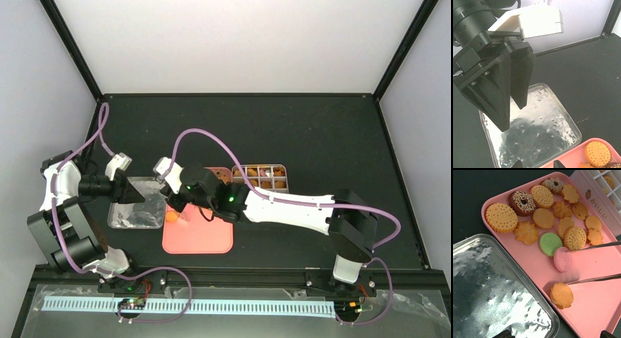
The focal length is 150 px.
What depth does the camera see the orange flower cookie at (561, 295) at? I need it in centimeters. -> 23.1
How far does the pink tray at (602, 285) lie from the point of view of this shot? I need it in centimeters. -> 28.9
Which is further off, the pink cookie at (562, 260) or the silver tray at (476, 285)? -> pink cookie
